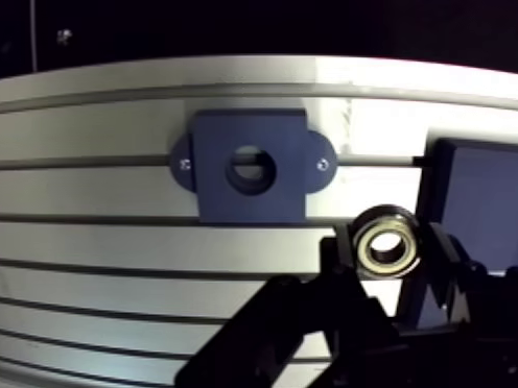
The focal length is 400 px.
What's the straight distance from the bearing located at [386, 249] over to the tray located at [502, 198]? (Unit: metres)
Approximately 0.168 meters.
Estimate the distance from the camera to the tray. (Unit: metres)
Approximately 0.303 meters.
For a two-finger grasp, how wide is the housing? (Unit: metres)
Approximately 0.078 meters.
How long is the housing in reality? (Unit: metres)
Approximately 0.118 meters.
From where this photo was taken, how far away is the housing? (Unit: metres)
Approximately 0.270 meters.
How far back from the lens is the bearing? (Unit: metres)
Approximately 0.187 meters.
